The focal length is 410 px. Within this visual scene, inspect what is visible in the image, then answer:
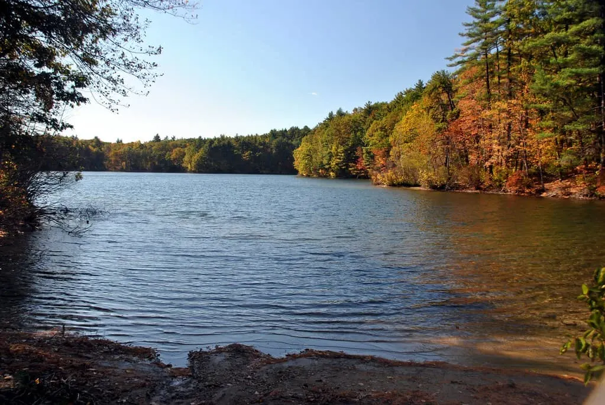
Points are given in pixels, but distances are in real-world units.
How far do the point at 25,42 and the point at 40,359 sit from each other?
550cm

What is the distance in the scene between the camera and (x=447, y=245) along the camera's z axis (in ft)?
55.0

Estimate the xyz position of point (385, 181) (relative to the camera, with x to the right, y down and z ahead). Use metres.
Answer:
(12.90, -3.20, 64.06)

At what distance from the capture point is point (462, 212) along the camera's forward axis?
28.2 meters

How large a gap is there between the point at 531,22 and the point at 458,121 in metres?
13.2

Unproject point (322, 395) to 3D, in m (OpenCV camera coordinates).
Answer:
(0.22, 2.17, 4.64)

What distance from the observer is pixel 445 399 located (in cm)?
463

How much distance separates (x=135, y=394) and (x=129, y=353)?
170cm

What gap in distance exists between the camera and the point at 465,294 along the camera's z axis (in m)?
10.1

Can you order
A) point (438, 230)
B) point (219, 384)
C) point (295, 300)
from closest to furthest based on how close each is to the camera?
1. point (219, 384)
2. point (295, 300)
3. point (438, 230)

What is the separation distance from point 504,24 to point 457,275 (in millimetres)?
40217

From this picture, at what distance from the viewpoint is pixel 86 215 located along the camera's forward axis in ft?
71.0

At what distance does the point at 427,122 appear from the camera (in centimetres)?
5497

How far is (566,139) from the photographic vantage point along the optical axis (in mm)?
37938

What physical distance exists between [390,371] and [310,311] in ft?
11.0

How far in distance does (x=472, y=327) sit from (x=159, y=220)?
19.7 metres

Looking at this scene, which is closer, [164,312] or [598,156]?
[164,312]

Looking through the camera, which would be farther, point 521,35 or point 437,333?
point 521,35

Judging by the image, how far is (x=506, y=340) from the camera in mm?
7188

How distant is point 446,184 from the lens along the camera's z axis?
51.3 meters

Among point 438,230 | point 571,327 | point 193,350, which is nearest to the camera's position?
point 193,350

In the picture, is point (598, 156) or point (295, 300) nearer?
point (295, 300)

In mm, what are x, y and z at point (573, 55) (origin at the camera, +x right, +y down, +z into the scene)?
(20647, -11156, 31500)
